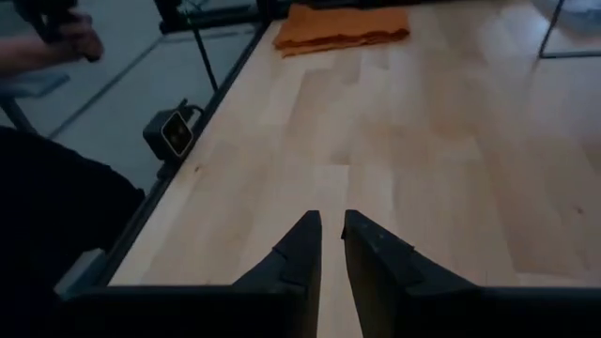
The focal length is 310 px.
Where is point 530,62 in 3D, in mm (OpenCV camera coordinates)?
(299, -143, 396)

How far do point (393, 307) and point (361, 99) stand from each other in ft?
1.21

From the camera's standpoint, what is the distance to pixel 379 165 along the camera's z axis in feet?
1.04

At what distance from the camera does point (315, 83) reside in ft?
1.49

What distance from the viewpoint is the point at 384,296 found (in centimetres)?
6.7

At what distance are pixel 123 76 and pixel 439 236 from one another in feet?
9.85

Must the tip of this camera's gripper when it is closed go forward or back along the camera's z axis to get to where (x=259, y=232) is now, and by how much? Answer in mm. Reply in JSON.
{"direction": "forward", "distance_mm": 175}

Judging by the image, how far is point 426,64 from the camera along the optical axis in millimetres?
435

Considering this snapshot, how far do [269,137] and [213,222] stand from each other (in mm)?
130

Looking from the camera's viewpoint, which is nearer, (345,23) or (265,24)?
(345,23)

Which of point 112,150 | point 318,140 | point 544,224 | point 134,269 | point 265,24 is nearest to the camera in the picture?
point 544,224

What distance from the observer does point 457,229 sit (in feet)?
0.82

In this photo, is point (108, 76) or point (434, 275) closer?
point (434, 275)

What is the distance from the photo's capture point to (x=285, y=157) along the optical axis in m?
0.35

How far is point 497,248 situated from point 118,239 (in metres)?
0.34

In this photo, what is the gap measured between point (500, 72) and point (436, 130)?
0.15 m

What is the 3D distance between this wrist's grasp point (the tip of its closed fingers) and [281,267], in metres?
0.05

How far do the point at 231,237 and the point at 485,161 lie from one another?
0.839ft

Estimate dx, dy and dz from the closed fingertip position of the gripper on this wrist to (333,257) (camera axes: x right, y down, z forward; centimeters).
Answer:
(1.5, 5.4, 14.4)

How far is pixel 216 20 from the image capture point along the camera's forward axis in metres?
0.70

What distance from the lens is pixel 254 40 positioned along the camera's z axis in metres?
0.61

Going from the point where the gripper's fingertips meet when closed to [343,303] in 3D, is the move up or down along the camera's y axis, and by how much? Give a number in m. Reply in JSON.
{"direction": "down", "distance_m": 0.081}

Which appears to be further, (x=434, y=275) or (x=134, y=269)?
(x=134, y=269)

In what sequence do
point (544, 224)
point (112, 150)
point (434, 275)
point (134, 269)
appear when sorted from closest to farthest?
1. point (434, 275)
2. point (544, 224)
3. point (134, 269)
4. point (112, 150)

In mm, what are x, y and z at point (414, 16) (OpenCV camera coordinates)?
(205, -284, 556)

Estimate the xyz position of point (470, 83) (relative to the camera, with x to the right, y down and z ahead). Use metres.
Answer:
(0.214, -0.112, 0.387)

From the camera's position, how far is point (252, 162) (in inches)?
13.91
